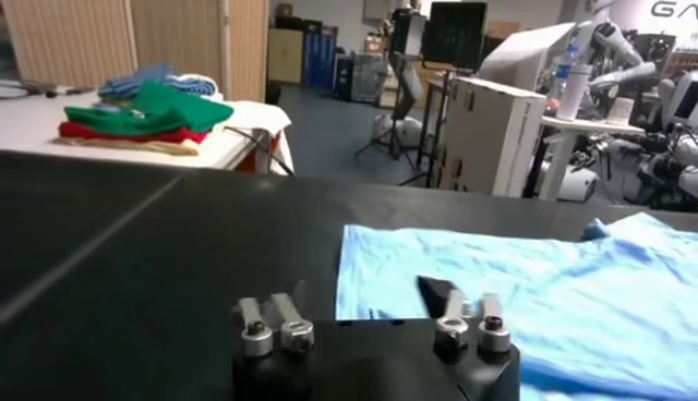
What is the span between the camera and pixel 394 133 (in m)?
3.42

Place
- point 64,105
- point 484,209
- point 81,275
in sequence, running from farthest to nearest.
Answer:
point 64,105 → point 484,209 → point 81,275

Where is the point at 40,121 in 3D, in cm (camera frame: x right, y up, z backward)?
(-61.5, 16.0, -70.8)

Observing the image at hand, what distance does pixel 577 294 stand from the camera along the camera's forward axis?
0.34 metres

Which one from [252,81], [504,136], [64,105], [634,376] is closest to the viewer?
[634,376]

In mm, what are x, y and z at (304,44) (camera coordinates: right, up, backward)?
(-840, 2969, -6740)

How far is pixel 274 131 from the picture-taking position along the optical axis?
0.88 meters

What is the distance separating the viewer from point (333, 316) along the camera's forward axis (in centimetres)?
29.2

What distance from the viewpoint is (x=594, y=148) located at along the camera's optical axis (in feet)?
6.53

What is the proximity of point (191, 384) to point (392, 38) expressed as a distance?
3.10m

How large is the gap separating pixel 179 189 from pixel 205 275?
0.20 meters

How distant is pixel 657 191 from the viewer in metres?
2.01

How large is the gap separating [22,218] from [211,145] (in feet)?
1.03

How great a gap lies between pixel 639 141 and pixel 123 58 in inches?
96.18

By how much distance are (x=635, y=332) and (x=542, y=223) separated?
20.0 centimetres

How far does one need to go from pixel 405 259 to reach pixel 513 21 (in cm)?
697.7

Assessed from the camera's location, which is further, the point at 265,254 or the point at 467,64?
the point at 467,64

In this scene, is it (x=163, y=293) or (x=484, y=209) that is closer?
(x=163, y=293)

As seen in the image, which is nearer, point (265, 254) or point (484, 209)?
point (265, 254)

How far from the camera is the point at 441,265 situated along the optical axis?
0.36 m

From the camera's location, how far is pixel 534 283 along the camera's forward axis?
0.35m

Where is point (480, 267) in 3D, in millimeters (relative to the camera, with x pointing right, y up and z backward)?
(135, -68, -368)

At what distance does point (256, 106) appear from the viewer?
1.03 m
